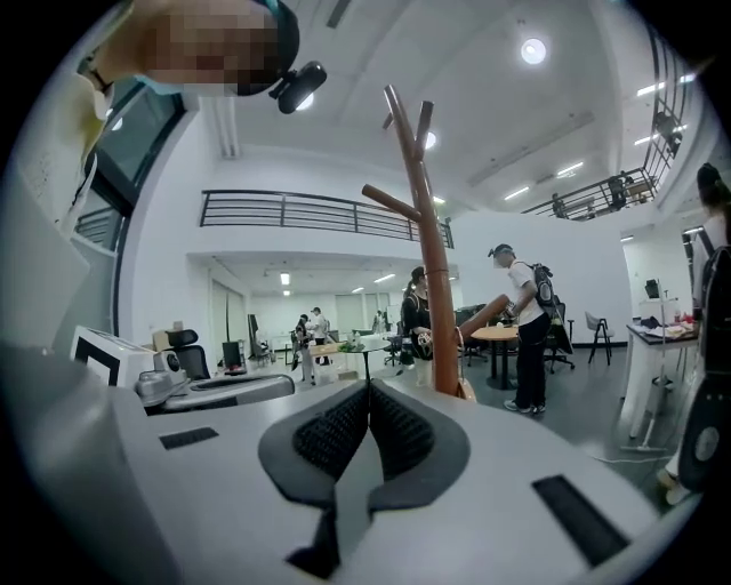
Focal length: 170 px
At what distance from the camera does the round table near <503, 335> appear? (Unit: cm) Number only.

184

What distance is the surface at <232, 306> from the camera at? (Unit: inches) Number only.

200

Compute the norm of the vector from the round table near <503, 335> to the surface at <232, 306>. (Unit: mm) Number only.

7236

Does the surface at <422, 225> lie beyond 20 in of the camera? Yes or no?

no

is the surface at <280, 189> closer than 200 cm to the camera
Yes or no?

no

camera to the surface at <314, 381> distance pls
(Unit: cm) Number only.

335

